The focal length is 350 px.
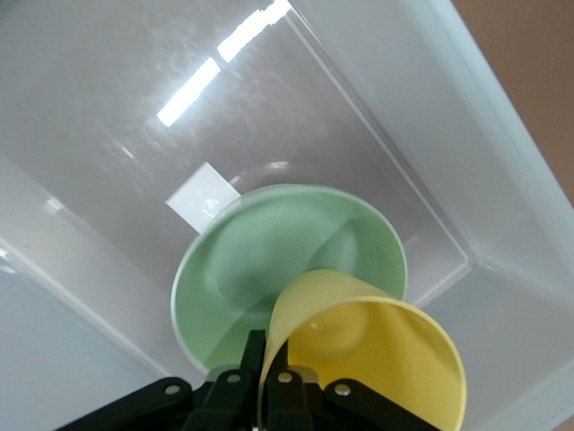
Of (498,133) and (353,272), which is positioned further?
(353,272)

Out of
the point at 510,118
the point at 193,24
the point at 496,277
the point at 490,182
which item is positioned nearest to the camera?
the point at 510,118

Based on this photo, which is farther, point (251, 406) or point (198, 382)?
point (198, 382)

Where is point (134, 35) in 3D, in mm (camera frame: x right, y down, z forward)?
(-82, -97, 182)

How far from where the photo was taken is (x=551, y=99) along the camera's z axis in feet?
0.712

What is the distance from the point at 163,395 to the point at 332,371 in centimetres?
10.9

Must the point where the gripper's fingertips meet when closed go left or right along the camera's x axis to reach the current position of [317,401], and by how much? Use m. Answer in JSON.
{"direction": "right", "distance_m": 0.019}

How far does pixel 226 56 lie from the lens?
0.620 feet

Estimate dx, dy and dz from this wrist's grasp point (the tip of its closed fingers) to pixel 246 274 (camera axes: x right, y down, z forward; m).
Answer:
(-0.015, -0.031, 0.035)

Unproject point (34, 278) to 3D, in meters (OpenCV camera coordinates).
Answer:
(-0.155, 0.036, 0.209)

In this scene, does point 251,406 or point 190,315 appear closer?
point 251,406

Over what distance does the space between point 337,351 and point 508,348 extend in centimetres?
9.4

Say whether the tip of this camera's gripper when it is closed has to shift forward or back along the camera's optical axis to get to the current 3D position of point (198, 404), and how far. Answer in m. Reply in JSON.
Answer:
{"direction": "back", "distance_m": 0.056}

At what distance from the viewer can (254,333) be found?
157 millimetres

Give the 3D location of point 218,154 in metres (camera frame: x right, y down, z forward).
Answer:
(-0.042, -0.038, 0.203)

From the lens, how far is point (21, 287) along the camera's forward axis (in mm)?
206

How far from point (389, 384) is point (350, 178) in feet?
0.380

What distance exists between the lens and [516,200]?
0.148 meters

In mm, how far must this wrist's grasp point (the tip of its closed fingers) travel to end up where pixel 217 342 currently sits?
43

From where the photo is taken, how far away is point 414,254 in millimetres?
233

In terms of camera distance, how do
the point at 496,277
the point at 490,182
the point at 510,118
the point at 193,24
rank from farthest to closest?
the point at 496,277 > the point at 193,24 > the point at 490,182 > the point at 510,118

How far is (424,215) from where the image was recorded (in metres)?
0.226

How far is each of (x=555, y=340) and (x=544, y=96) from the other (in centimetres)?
14.7

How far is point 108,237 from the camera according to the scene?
0.683 feet

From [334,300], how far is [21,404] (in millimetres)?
172

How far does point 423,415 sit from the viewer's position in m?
0.142

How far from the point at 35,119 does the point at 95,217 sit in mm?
60
